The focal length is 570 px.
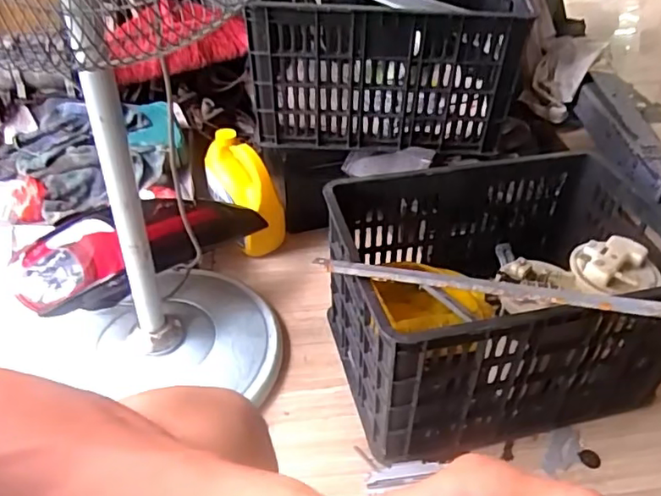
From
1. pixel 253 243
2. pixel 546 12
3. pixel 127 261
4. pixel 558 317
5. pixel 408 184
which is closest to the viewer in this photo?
pixel 558 317

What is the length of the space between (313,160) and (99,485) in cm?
94.7

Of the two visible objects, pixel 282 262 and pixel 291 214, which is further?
pixel 291 214

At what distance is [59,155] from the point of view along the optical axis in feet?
3.412

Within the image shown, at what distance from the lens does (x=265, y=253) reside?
116.3 centimetres

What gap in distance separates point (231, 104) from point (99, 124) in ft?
2.693

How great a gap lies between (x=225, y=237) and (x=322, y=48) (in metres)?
0.358

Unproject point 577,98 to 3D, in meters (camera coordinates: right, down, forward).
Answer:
(0.712, -0.431, 1.619)

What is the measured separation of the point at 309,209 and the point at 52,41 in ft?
2.912

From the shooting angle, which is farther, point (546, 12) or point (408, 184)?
point (546, 12)

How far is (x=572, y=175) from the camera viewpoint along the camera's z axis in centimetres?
98.1

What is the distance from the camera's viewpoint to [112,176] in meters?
0.718

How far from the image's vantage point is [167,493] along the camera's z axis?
0.748 ft

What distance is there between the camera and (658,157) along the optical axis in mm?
1288

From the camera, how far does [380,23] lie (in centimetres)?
90.9

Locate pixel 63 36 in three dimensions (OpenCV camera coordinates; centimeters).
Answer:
(-25.1, -19.9, 54.9)

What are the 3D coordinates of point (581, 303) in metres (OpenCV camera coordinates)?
(0.276, 0.061, 0.618)

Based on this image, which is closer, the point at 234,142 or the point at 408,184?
the point at 408,184

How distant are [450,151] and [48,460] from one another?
0.959 m

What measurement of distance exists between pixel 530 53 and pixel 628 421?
1224 millimetres

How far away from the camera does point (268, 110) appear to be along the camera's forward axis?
1.038m

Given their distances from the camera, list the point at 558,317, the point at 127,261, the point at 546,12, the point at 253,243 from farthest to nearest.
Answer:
1. the point at 546,12
2. the point at 253,243
3. the point at 127,261
4. the point at 558,317

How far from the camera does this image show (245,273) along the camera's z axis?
3.726 feet
